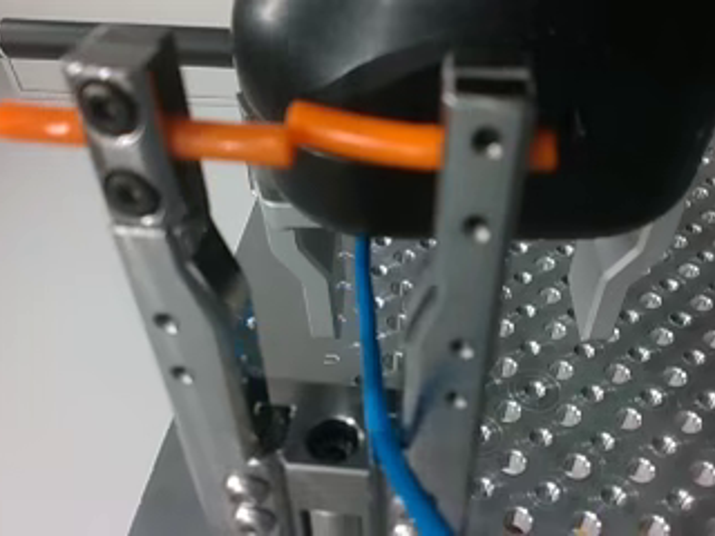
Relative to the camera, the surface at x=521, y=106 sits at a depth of 4.5 centimetres.
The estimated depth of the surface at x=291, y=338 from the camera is 25.7 centimetres.
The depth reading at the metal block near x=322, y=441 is 8.0 centimetres.
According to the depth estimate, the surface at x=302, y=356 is 25.0 centimetres from the camera.
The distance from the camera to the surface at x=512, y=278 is 27.9 centimetres.
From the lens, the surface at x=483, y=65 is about 4.8 centimetres away.
